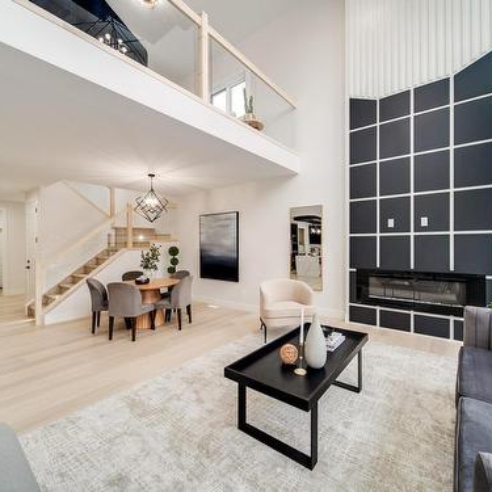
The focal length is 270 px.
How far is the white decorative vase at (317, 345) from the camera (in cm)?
193.1
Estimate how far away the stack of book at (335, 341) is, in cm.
239.1
